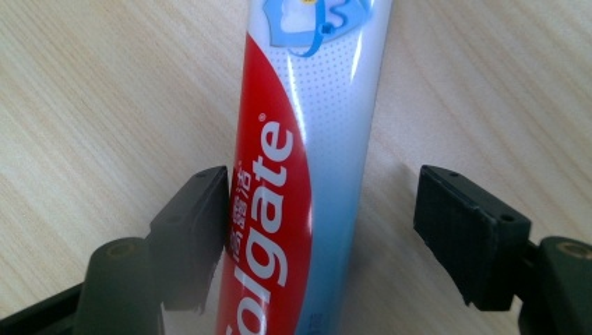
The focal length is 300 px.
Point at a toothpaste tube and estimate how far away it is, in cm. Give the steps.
Pixel: (314, 38)
Opposite edges: (236, 160), (361, 173)
Size in the image = √((361 − 236)² + (173 − 160)²) = 126 px
Real size ≈ 3.7 cm
Distance = focal length × real size ÷ size in the image = 300 × 3.7 ÷ 126 = 8.8 cm
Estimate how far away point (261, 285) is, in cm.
8.2
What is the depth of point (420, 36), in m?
0.111
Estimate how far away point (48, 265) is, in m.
0.121
